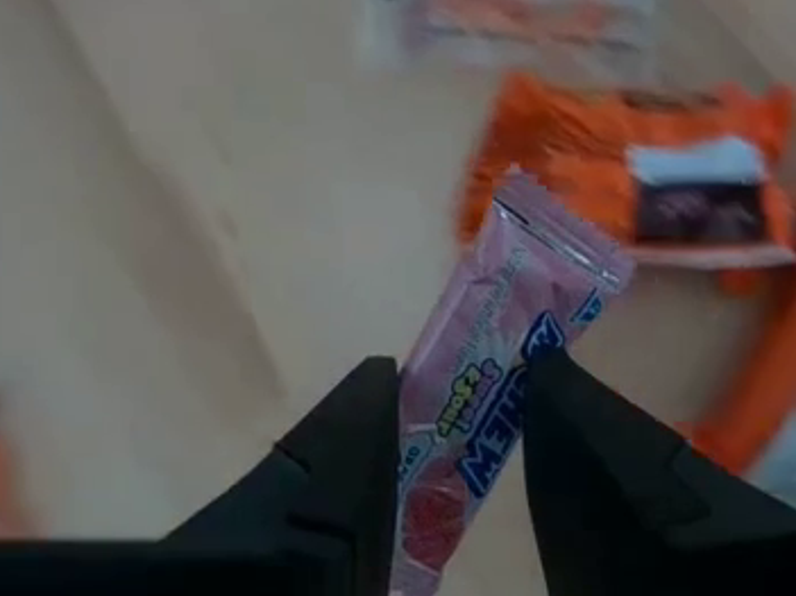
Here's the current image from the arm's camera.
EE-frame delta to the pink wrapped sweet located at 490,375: Right 0.7 cm / up 0.1 cm / back 0.1 cm
